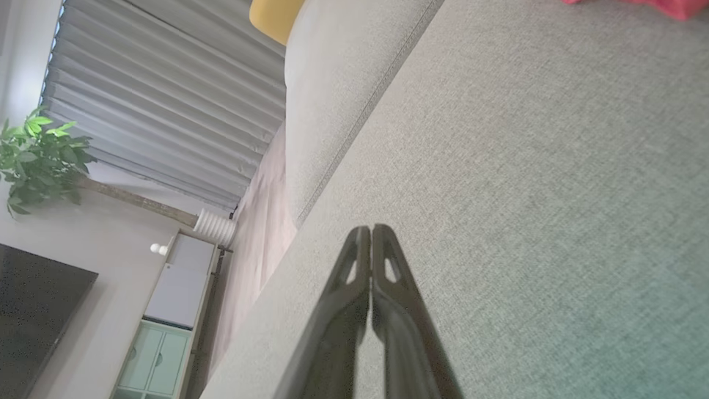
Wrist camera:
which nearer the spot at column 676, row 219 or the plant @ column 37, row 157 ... The spot at column 676, row 219.
